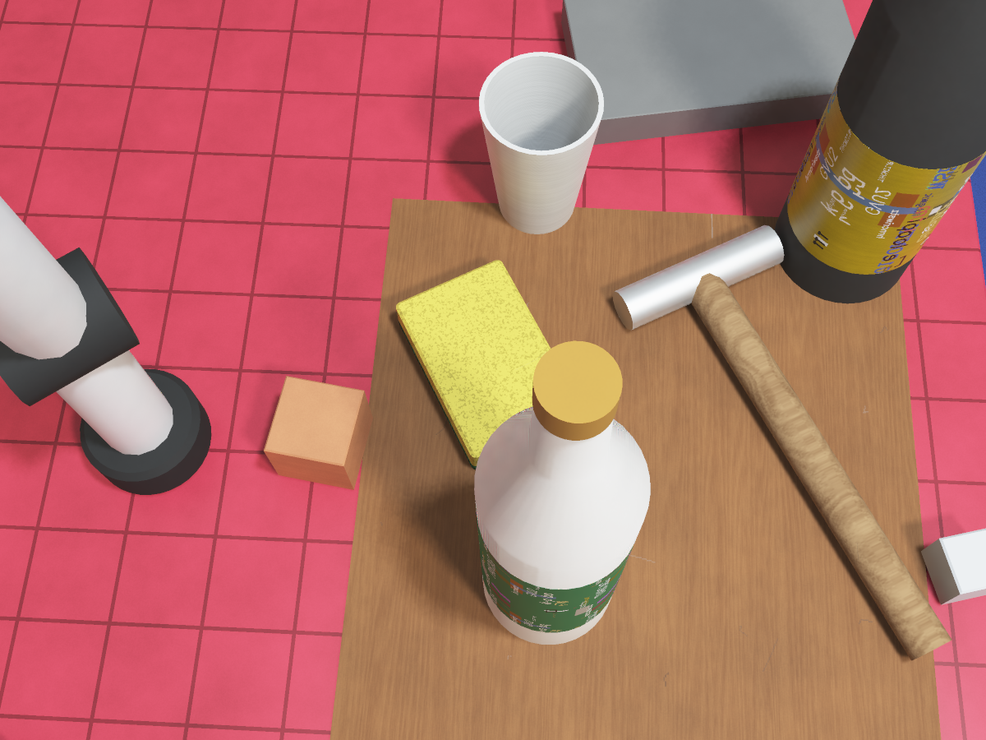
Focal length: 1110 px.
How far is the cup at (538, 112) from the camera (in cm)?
74.4
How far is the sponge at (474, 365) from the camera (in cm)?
69.1
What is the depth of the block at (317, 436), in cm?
68.0
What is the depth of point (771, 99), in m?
0.74
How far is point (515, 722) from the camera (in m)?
0.62
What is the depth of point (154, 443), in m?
0.64
